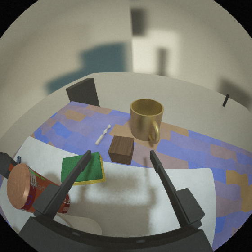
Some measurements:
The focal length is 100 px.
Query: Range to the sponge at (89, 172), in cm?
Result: 15.0
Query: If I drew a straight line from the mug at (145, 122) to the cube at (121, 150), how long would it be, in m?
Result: 0.075
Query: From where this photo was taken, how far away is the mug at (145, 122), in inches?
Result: 7.7
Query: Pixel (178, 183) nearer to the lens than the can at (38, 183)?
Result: no
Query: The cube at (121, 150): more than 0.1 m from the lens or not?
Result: yes
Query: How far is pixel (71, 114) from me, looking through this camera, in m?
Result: 0.355
